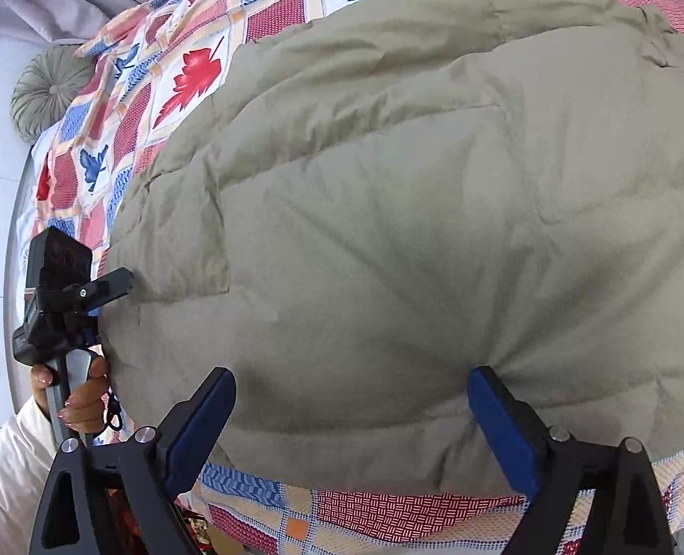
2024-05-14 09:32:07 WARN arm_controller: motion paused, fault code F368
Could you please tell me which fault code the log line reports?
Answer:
F368
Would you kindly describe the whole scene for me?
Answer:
A large, padded greyish-brown fabric item is spread over a brightly patterned cloth with leaf designs. Two black gripper fingers with blue pads come in from the bottom, and one of them is pressing into the fabric. On the left, a person with a white sleeve is holding a black handheld device.
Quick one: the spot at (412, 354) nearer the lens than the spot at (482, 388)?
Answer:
No.
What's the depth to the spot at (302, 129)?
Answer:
Close to 126 millimetres.
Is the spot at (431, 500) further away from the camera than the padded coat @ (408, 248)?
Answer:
Yes.
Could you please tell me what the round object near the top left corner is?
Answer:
A round pleated cushion
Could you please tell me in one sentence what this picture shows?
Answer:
A puffy, quilted greyish-brown item lies on a colourful patterned cloth, with black and blue gripper jaws reaching in from the bottom and a hand holding a black device at the left.
